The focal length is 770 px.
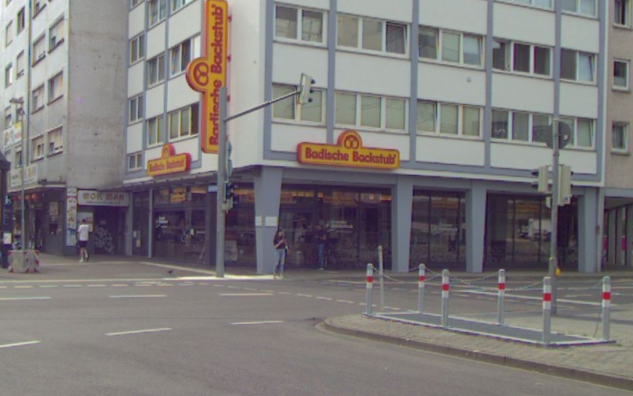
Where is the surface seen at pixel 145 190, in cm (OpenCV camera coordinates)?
(-845, -35, 3724)

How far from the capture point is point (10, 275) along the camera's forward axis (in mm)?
22546

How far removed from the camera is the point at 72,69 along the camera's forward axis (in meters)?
38.2

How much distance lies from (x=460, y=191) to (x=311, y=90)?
8.59 metres

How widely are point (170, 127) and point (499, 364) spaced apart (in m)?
25.9

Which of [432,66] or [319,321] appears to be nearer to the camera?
[319,321]

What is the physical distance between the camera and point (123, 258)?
33.2 meters

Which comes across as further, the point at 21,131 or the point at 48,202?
the point at 21,131

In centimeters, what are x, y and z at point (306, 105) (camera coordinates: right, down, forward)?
(-45, -330, 2906)

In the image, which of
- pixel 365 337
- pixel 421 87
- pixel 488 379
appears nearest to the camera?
pixel 488 379

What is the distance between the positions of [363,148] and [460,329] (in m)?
17.5

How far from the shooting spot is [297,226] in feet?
126

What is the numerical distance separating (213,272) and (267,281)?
327cm

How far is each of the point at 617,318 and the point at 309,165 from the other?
1446cm

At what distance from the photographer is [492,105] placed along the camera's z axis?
1347 inches

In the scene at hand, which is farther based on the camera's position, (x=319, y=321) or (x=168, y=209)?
(x=168, y=209)

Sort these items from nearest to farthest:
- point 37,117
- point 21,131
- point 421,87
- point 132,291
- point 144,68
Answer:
point 132,291, point 421,87, point 144,68, point 37,117, point 21,131

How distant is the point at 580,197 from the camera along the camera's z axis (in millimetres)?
37633

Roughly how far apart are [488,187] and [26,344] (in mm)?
30762

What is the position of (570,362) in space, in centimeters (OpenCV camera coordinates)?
(310, 199, 1027)

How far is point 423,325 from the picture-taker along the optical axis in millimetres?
13537

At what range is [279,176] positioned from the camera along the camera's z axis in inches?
1243

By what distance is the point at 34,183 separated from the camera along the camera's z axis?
37566 mm
